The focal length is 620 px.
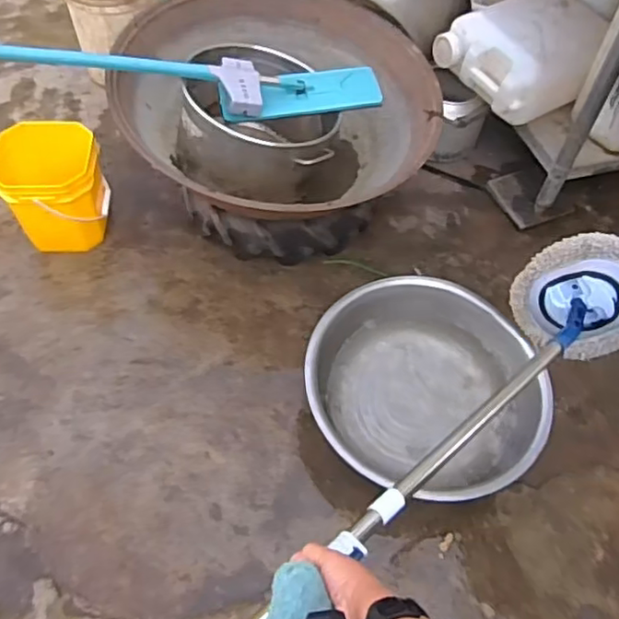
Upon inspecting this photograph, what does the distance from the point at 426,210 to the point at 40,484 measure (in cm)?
127.2

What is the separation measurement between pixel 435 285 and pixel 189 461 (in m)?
0.721

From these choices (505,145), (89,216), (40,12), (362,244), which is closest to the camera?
(89,216)

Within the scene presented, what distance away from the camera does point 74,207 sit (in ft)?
5.139

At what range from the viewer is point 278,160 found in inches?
60.42

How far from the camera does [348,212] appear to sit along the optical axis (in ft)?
5.453

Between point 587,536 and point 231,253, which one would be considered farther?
point 231,253

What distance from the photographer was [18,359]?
151.2cm

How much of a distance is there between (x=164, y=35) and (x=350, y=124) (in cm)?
56.5

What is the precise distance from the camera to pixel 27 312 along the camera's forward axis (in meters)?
1.585

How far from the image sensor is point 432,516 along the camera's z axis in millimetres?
1354

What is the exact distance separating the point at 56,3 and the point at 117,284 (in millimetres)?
1363

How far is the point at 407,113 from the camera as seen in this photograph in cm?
170.2

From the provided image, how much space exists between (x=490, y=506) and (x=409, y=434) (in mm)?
232

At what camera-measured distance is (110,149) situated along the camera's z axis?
193.0 centimetres

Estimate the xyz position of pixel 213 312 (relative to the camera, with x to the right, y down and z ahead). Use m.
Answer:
(-0.251, 0.008, 1.630)

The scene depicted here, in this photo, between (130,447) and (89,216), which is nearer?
(130,447)

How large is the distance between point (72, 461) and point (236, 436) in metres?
0.364

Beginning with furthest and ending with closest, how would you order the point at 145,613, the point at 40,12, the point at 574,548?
the point at 40,12 > the point at 574,548 > the point at 145,613

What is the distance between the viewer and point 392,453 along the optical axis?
4.673 ft

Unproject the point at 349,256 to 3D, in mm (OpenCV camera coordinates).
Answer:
(113, -149, 1754)

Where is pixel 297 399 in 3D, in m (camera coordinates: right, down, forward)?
(-0.028, 0.218, 1.517)

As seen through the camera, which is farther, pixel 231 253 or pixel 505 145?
pixel 505 145
